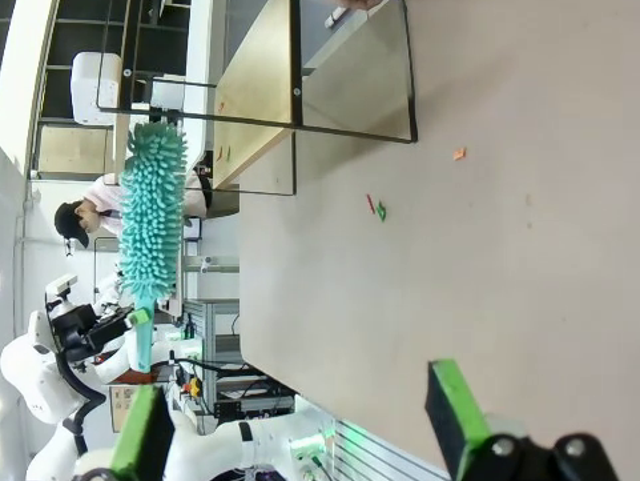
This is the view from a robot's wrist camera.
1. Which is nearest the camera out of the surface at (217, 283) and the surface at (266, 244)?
the surface at (266, 244)
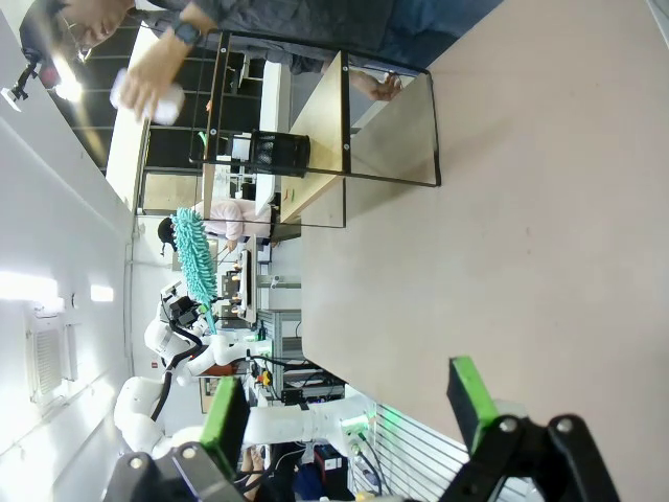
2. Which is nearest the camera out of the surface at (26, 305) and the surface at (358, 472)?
the surface at (358, 472)
